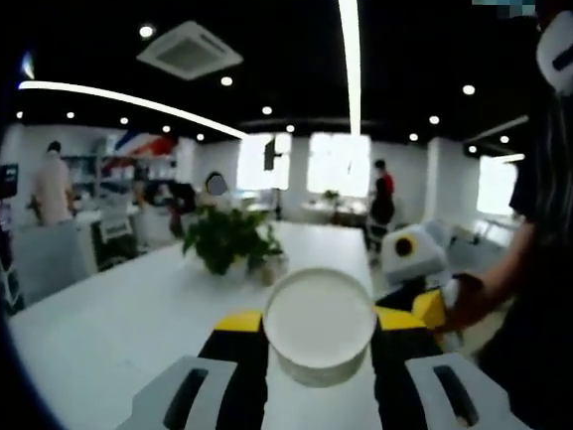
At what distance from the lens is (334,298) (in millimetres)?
94

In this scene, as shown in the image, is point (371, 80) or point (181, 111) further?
point (181, 111)

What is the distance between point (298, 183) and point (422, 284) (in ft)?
17.244

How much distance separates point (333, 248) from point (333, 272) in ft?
4.101

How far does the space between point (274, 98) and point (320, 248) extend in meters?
3.692

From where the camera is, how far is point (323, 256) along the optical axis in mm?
1162

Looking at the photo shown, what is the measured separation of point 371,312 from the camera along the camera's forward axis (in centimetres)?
8.3

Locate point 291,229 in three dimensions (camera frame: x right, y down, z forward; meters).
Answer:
(0.042, 0.125, 1.783)

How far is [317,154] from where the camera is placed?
5196mm

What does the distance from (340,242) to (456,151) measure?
4.511 metres

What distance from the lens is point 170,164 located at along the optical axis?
16.834ft

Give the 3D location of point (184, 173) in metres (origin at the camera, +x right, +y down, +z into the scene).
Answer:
(-3.018, -1.215, 5.607)

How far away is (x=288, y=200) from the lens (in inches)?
215.37

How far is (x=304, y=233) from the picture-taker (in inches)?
66.06

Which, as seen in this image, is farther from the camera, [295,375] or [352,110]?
[352,110]

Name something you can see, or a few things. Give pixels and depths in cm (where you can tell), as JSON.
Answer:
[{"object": "paper cup", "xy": [321, 325], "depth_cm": 8.2}, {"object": "tabletop", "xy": [123, 315]}]

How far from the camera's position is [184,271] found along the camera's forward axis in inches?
34.32

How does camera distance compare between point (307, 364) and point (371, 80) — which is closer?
point (307, 364)
